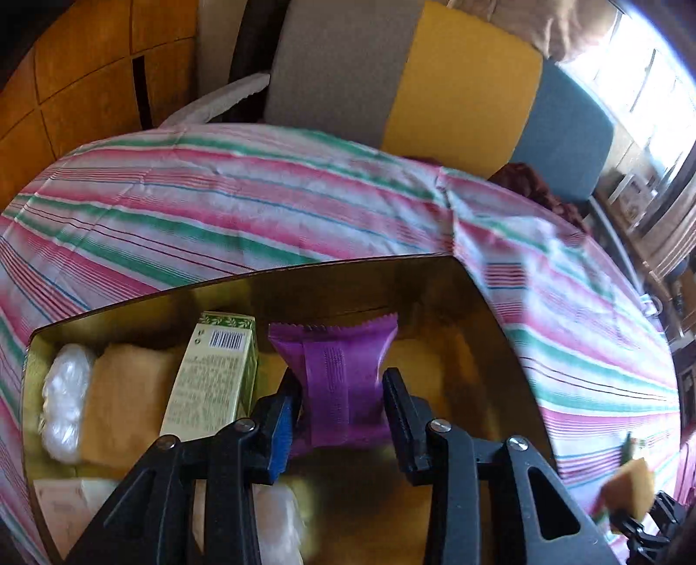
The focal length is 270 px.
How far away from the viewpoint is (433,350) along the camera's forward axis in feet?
0.544

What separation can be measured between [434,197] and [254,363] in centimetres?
23.2

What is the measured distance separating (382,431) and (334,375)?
1.27 inches

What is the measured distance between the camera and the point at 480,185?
1.124 feet

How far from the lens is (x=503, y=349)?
0.120 meters

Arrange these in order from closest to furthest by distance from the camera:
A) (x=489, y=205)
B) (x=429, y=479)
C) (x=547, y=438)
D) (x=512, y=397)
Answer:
(x=429, y=479)
(x=547, y=438)
(x=512, y=397)
(x=489, y=205)

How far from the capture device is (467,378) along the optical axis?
149 mm

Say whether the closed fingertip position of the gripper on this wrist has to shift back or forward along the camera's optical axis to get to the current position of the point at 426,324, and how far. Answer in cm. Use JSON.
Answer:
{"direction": "forward", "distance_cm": 4.2}

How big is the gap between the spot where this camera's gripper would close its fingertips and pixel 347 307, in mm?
42

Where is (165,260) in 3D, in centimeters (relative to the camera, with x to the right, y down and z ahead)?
(-13.7, -3.3, 17.4)

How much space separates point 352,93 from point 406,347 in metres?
0.735

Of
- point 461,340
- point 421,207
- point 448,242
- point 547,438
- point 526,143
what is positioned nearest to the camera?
point 547,438

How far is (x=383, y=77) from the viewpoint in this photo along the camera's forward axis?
52.3 centimetres

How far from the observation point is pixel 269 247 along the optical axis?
7.54 inches

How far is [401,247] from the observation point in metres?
0.210

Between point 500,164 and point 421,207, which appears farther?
point 500,164

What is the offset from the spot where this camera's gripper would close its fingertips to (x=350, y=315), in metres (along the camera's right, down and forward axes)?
(0.005, -0.027, 0.033)

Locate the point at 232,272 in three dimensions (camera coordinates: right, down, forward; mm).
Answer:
(-77, -22, 176)

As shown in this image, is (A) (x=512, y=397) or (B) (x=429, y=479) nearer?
(B) (x=429, y=479)

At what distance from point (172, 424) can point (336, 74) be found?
32.38 inches

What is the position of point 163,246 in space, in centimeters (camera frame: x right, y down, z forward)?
(-14.6, -4.7, 18.0)

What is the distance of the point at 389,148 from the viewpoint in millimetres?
674

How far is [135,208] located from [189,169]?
74 mm

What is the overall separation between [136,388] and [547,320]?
12.47 inches

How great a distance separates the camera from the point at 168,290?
0.354 ft

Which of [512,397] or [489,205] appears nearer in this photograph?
[512,397]

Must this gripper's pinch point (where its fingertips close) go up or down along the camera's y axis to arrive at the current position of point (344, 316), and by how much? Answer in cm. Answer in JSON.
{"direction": "up", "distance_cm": 2.7}
